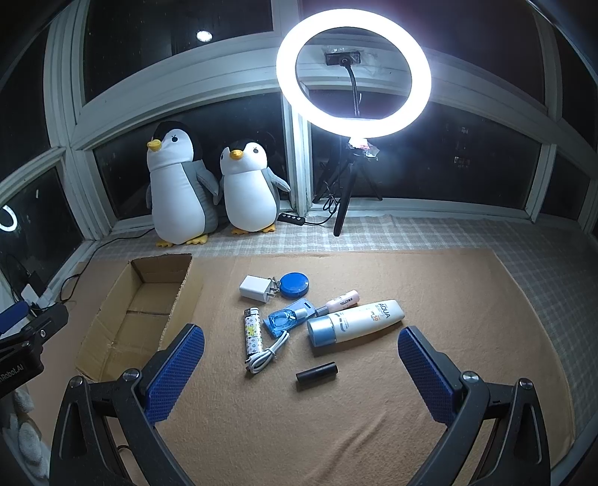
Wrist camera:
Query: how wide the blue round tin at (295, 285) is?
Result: The blue round tin at (295, 285): about 2.0 inches.
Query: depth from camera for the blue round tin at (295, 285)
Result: Close to 15.1 inches.
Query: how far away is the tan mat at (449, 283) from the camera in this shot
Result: 14.7 inches, roughly.
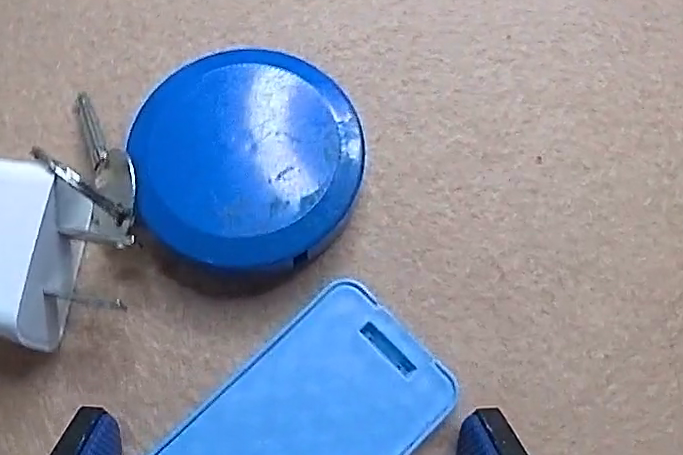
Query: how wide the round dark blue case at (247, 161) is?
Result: The round dark blue case at (247, 161): about 1.9 inches.
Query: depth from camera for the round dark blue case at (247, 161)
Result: Close to 4.8 inches.
